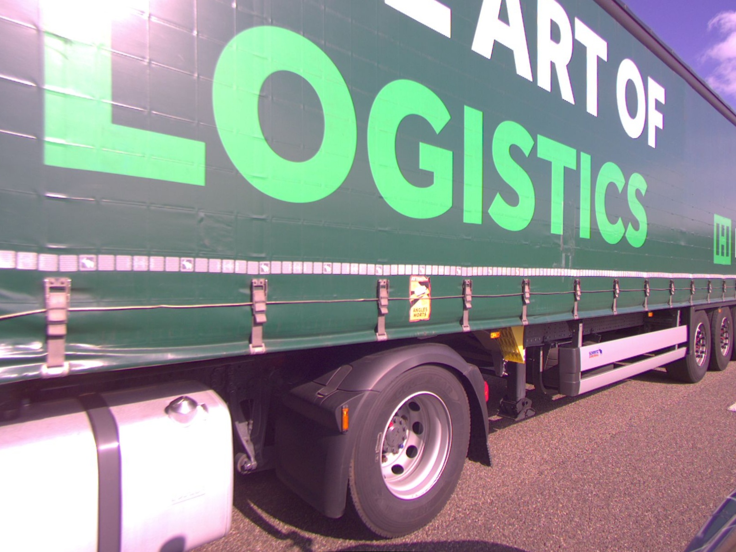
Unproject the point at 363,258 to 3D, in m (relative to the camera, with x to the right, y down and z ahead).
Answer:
(-0.02, -0.08, 2.19)

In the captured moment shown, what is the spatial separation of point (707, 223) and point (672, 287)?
1.59 meters

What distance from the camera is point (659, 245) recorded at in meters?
4.88

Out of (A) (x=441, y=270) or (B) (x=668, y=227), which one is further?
(B) (x=668, y=227)

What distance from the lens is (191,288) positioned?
177cm

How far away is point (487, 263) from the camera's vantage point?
2.81 meters

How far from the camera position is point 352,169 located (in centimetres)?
226

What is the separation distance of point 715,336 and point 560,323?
428cm

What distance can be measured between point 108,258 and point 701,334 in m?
7.22

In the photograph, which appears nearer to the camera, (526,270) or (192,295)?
(192,295)

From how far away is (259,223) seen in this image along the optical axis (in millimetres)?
1960

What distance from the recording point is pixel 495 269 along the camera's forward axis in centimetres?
287

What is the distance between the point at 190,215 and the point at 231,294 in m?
0.34

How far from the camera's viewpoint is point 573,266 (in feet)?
12.1

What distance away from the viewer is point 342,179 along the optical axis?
2.21m

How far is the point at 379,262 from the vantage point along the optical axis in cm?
238

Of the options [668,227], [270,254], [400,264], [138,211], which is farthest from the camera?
[668,227]

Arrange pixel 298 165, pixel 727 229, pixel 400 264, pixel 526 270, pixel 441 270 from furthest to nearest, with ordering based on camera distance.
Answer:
pixel 727 229 > pixel 526 270 > pixel 441 270 > pixel 400 264 > pixel 298 165

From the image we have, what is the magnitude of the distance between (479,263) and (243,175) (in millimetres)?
1540

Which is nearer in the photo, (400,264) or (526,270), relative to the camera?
(400,264)

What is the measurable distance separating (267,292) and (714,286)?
675 centimetres

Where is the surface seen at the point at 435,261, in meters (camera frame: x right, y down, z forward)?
(0.38, -0.08, 2.57)

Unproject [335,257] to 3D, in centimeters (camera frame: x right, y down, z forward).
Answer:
(-16, -9, 218)
